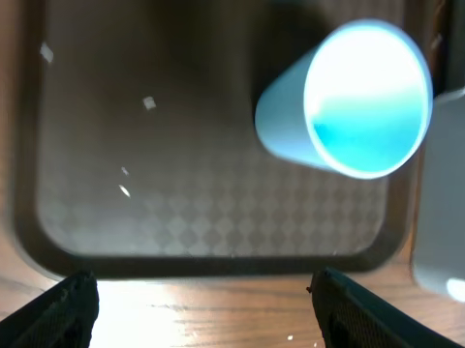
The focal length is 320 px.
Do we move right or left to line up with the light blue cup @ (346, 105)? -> right
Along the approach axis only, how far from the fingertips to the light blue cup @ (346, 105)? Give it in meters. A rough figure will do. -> approx. 0.14m
